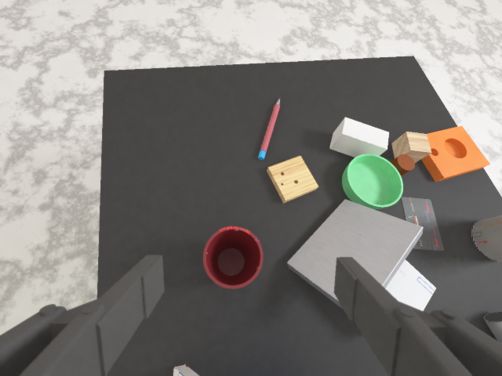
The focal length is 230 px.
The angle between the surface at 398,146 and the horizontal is 90°.
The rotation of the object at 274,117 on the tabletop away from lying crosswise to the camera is 74°.
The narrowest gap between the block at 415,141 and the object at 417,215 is 6.9 cm.
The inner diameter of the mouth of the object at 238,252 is 5.8 cm.
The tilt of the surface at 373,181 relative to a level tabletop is 0°.
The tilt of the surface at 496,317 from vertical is 0°.
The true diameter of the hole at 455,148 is 4.3 cm.
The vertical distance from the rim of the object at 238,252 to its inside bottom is 7.7 cm.
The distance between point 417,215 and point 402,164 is 8.8 cm.
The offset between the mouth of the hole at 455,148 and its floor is 1.2 cm.
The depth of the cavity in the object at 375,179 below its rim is 2.2 cm.
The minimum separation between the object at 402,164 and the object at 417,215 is 3.6 cm.
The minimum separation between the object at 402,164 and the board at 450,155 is 4.9 cm.
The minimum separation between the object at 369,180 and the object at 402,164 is 0.7 cm.
